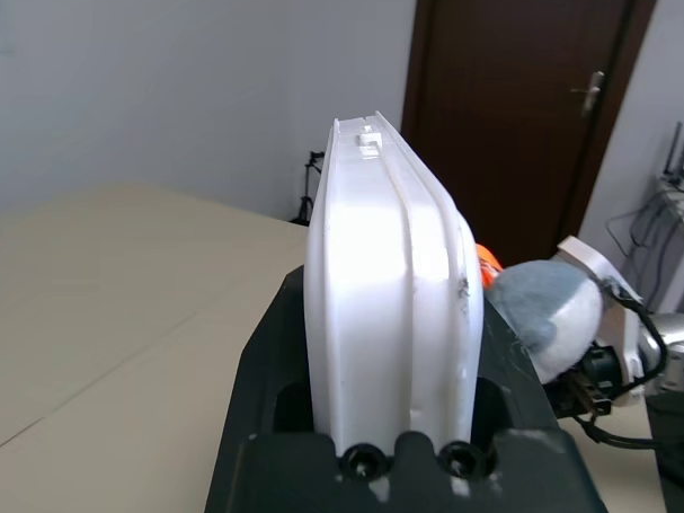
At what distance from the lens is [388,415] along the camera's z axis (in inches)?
2.88

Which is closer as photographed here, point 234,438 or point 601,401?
point 234,438

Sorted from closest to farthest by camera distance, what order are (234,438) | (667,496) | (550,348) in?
(234,438), (550,348), (667,496)

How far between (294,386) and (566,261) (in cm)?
30.1

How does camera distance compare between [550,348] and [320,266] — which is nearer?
[320,266]

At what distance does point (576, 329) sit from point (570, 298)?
0.71 inches

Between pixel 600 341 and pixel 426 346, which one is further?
pixel 600 341

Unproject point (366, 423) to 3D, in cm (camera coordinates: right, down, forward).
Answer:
(0.4, 2.8, 7.3)

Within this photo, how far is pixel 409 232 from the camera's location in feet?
0.240

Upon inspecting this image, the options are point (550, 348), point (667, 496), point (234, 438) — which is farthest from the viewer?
point (667, 496)

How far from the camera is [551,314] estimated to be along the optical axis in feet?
0.826

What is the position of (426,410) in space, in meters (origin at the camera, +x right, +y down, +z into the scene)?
(0.014, 0.025, 0.072)

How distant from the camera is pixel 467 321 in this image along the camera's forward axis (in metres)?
0.070

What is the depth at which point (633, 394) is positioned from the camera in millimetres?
318

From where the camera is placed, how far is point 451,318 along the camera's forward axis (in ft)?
0.229

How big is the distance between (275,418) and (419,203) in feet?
0.143

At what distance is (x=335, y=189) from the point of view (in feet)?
0.279

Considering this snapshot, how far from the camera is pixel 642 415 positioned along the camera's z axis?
0.530 m

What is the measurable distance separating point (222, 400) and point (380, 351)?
1.388ft

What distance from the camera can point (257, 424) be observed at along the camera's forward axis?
2.76 inches

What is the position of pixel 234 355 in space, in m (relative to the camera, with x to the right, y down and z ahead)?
(-0.124, 0.116, 0.517)

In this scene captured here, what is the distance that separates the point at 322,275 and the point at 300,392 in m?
0.022
